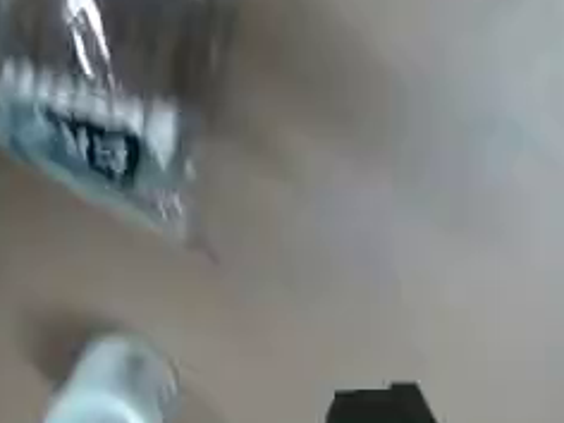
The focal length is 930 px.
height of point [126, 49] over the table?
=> about 0 millimetres
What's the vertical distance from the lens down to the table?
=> about 270 millimetres
